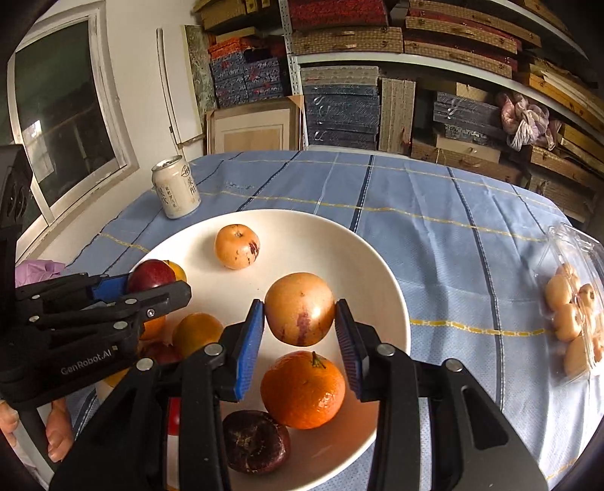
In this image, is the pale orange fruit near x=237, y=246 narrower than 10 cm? Yes.
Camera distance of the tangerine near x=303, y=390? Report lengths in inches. 3.8 in.
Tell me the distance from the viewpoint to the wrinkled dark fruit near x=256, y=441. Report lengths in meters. 0.088 m.
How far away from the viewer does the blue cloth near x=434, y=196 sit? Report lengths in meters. 0.304 m.
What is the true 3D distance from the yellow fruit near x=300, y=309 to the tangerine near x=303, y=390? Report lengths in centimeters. 4.1 cm.
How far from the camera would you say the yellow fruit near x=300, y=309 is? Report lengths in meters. 0.105 m.
